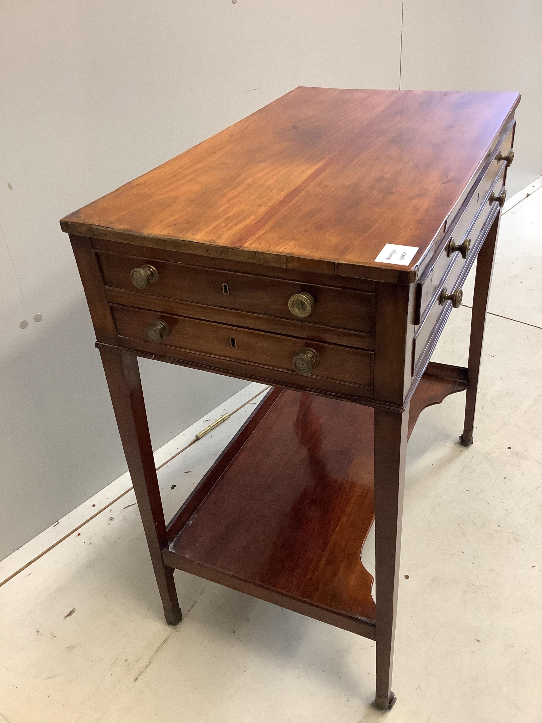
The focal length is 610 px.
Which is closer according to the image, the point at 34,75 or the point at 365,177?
the point at 365,177

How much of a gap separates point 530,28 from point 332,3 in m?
1.60

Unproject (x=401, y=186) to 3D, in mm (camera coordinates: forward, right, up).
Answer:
(881, 188, 252)

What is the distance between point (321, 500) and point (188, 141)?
91cm

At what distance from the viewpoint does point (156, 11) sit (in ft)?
4.24

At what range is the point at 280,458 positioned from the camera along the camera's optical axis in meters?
1.46

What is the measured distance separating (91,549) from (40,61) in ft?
3.52

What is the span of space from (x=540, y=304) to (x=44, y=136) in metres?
1.85

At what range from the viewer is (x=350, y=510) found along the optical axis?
1.31m

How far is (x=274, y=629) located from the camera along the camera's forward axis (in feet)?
4.25

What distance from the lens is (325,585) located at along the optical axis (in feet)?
3.67

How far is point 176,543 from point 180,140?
93 cm

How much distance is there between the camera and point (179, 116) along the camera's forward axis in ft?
4.75

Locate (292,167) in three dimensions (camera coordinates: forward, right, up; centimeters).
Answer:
(97, 3, 31)

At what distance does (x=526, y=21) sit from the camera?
278 cm

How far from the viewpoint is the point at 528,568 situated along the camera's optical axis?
1.37 m

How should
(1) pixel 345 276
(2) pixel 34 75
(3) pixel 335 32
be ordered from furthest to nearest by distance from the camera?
(3) pixel 335 32 > (2) pixel 34 75 > (1) pixel 345 276

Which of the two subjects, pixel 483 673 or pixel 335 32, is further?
pixel 335 32

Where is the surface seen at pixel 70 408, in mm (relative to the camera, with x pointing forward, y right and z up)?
(1466, -480, -113)

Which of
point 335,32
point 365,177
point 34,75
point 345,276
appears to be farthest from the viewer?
point 335,32

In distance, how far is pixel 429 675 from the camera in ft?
3.90

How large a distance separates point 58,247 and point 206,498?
0.63 metres

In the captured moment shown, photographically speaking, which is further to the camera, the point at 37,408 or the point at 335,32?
the point at 335,32
